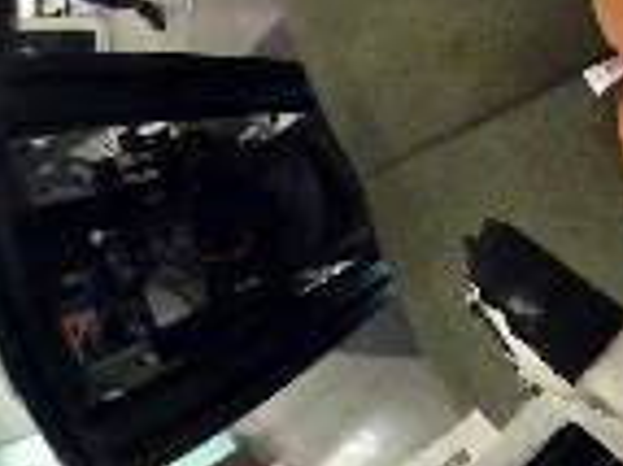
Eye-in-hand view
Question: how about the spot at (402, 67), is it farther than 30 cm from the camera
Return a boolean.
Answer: False

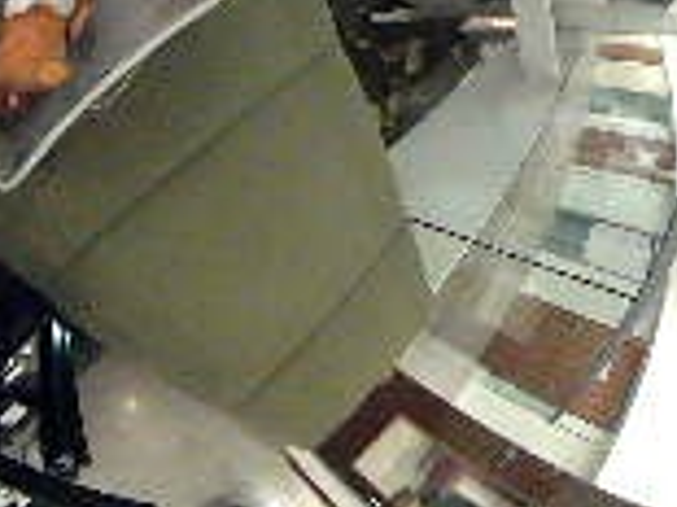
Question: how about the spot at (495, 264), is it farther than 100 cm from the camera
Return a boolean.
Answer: True

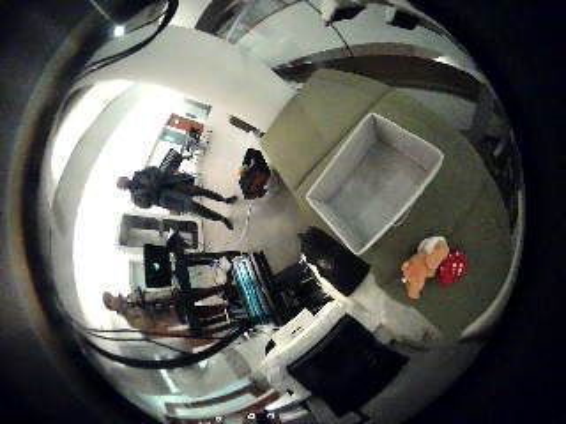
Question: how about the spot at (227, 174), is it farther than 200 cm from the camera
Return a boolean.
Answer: True

